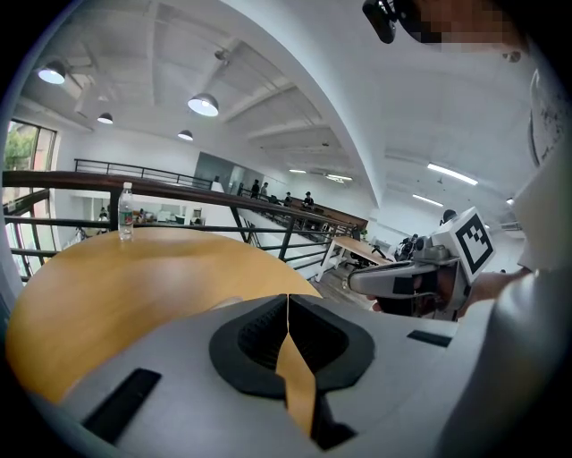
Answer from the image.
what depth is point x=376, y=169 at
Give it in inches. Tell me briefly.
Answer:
Seen from the camera, point x=376, y=169 lies at a depth of 125.3 inches.
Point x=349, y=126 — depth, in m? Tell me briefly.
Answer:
From the lens, point x=349, y=126 is about 1.425 metres away.
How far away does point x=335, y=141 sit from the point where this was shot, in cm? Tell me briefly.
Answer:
From where the picture was taken, point x=335, y=141 is about 386.9 centimetres away.
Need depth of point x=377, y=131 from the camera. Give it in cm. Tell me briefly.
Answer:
Measured from the camera, point x=377, y=131 is 226.6 centimetres away.
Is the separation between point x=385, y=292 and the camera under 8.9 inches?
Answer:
Yes.
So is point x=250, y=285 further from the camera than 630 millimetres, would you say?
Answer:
No.
